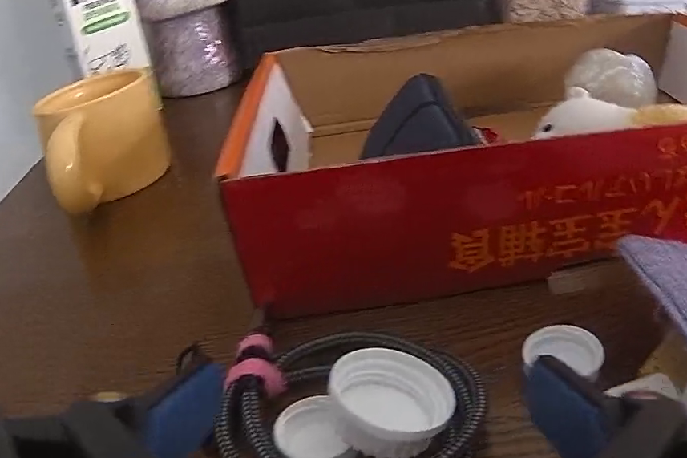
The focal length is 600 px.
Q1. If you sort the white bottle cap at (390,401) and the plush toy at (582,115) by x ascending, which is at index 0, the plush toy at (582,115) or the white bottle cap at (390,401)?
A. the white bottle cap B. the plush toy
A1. A. the white bottle cap

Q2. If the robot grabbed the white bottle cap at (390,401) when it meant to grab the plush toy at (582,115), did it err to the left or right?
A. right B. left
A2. B. left

